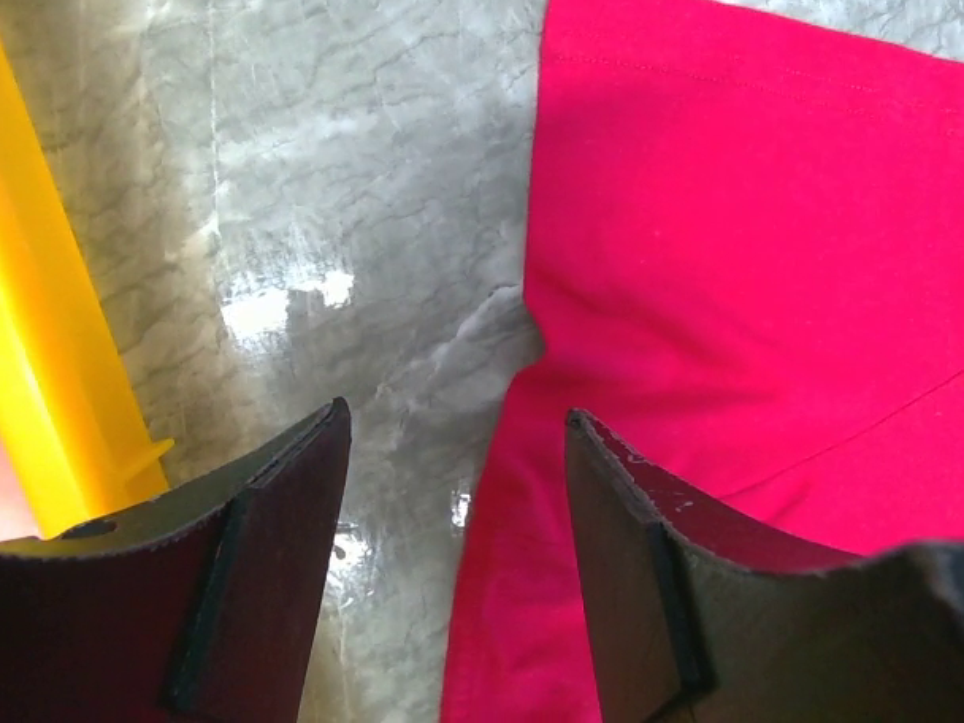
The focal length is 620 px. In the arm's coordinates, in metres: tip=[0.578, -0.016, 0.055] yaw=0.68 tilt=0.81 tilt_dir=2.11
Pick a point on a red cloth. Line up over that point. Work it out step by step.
Red cloth: at (758, 267)
Where the gripper would land: (443, 396)
Gap right in the picture ≈ 0.096 m
Gap up in the picture ≈ 0.039 m
Picture right, in the arm's axes = (cos(yaw), sin(yaw)) = (cos(0.68), sin(0.68)) = (0.778, 0.629)
Picture up, in the arm's axes = (-sin(yaw), cos(yaw)) = (-0.629, 0.778)
Move = gap right · picture right + gap up · picture up = 0.096 · (0.778, 0.629) + 0.039 · (-0.629, 0.778) = (0.050, 0.091) m
New position = tip + move = (0.578, -0.016) + (0.050, 0.091) = (0.628, 0.075) m
Distance to move = √(0.050² + 0.091²) = 0.104 m
Lined up already (within 0.02 m)? 0.104 ≥ 0.02, so no
